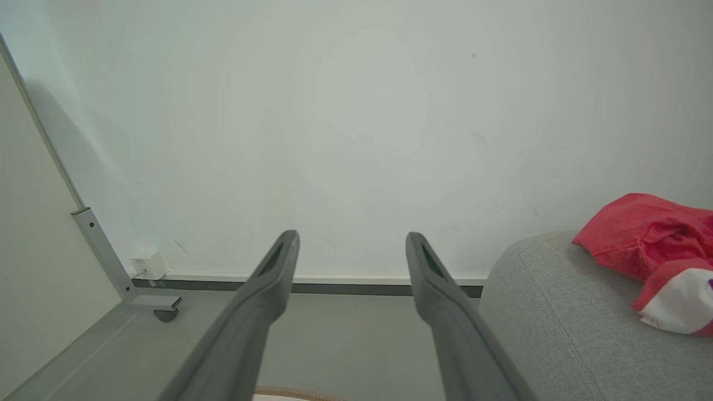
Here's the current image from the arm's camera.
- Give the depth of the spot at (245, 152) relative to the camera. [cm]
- Around 69.1 cm.
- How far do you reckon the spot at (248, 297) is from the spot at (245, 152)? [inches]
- It comes to 27.3 in.
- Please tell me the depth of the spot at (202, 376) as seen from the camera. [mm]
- About 55 mm.
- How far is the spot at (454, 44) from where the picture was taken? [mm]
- Its depth is about 507 mm.
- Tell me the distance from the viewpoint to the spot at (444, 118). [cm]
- About 57.0 cm.
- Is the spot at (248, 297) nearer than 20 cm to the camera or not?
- yes
